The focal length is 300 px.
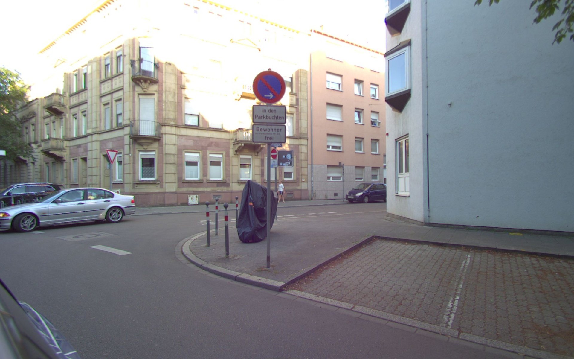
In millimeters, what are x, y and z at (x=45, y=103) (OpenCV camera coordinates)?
(-22488, -6947, 28290)

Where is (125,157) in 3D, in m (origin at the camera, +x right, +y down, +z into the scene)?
(-10.15, -1.30, 19.23)

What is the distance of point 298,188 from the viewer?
972 inches

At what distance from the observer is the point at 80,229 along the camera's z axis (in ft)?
32.8

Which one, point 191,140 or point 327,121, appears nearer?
point 191,140

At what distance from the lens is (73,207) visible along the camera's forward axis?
34.8 ft

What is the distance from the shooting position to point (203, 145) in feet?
67.2

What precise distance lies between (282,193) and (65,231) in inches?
572

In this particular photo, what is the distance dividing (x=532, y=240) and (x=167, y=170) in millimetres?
18018

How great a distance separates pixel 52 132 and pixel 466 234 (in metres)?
32.7

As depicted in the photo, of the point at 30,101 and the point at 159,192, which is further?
the point at 30,101

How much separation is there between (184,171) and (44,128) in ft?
60.6

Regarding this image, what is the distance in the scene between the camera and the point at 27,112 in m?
31.0

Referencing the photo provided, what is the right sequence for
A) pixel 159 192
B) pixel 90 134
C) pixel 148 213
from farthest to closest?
pixel 90 134
pixel 159 192
pixel 148 213

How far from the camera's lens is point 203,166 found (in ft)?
67.2

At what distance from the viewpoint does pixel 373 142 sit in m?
30.7

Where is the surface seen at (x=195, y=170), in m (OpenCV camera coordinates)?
(-5.95, -0.53, 20.44)

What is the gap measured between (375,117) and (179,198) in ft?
67.9

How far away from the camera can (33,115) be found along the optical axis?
29.2 metres

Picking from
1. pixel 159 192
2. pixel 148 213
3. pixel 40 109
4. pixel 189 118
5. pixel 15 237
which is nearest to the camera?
pixel 15 237

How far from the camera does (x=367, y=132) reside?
29.2 meters

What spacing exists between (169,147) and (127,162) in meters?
2.81

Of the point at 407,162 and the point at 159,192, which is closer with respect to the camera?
the point at 407,162
